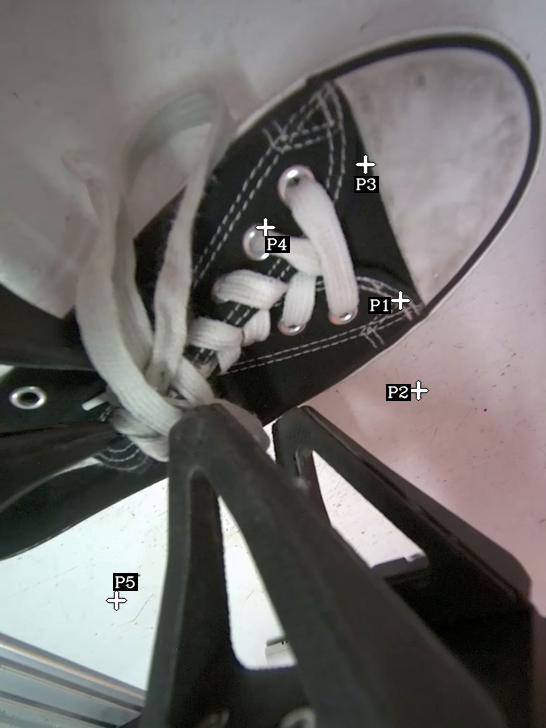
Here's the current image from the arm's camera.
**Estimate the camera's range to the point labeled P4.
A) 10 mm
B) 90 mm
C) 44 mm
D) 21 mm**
B)

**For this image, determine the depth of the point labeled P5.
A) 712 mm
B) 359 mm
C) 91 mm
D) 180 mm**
D)

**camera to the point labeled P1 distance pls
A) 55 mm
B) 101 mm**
B)

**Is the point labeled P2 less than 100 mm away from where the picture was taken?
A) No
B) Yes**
A)

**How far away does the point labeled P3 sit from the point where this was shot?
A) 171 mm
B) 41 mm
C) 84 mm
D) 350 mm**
C)

